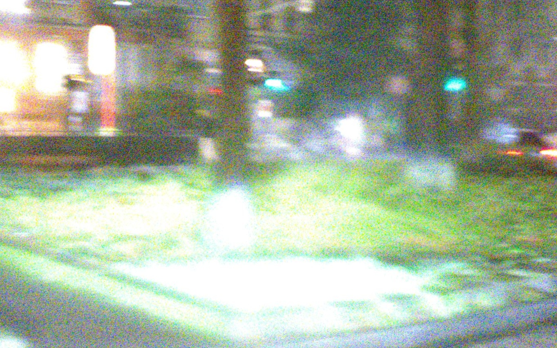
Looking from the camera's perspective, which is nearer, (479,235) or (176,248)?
(176,248)

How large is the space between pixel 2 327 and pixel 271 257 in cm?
449

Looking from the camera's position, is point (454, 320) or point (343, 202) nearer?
point (454, 320)

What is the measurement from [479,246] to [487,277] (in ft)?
7.80

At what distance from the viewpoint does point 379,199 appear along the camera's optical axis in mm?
16697

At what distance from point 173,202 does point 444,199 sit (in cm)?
332

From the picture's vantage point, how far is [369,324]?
9.75m

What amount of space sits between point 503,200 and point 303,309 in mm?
7361

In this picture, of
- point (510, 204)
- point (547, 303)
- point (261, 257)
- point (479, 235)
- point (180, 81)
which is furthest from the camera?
point (180, 81)

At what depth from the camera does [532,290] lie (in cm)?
1186

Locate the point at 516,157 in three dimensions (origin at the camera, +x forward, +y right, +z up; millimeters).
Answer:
(26464, 4465, 316)

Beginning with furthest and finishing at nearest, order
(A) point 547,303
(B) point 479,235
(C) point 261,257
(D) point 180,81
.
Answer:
(D) point 180,81 > (B) point 479,235 > (C) point 261,257 > (A) point 547,303

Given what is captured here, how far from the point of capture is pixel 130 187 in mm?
15216

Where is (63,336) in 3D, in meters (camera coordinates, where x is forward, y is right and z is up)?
(9.18, -1.41, -1.06)

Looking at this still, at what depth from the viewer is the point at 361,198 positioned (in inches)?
629

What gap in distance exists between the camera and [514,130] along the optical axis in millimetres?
29816

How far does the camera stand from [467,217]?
15176 millimetres

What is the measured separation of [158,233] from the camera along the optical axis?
13.3 meters

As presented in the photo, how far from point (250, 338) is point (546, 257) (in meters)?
5.34

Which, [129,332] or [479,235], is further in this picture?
[479,235]

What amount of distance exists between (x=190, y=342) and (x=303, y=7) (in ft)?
216

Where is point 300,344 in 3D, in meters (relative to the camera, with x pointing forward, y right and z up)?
(9.35, 0.14, -1.12)

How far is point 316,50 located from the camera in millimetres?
71059
